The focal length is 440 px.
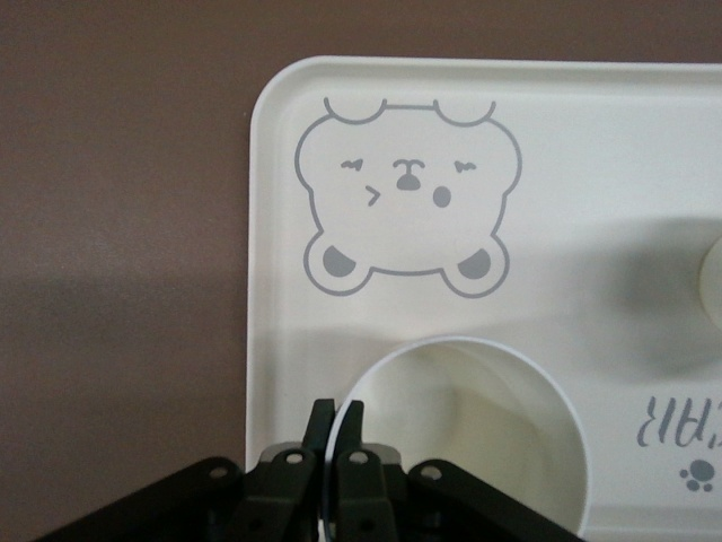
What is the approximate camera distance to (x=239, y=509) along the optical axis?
9.2 centimetres

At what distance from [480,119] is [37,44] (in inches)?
8.25

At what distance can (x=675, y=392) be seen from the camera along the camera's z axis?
203 mm

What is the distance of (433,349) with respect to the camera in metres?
0.20

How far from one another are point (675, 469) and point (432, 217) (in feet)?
0.54

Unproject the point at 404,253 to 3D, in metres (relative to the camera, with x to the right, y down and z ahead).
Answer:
(0.018, -0.010, 0.202)

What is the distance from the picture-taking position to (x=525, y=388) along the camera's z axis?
16.6cm

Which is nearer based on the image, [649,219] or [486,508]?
[486,508]

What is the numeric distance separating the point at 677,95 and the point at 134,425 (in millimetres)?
296

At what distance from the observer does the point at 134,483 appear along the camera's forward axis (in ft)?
0.68

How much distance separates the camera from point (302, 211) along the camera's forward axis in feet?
0.66

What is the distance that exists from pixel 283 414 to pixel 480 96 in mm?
172

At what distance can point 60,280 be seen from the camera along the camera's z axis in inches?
8.07

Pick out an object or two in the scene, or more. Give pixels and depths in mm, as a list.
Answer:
- tray [587,171]: 201 mm

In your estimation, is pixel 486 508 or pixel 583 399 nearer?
pixel 486 508

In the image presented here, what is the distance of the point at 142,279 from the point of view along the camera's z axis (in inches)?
8.06

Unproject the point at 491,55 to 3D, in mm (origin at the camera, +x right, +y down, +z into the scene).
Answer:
(59, -103, 203)

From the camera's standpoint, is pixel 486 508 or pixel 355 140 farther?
pixel 355 140
